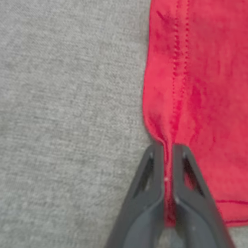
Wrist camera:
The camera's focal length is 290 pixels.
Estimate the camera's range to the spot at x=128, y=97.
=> 117 millimeters
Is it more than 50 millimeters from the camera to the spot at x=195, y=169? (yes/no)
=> yes
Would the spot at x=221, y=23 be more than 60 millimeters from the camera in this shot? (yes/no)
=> yes
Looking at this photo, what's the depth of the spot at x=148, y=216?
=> 71 millimeters
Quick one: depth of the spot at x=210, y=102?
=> 111 millimeters
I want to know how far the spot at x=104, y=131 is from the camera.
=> 108 millimeters
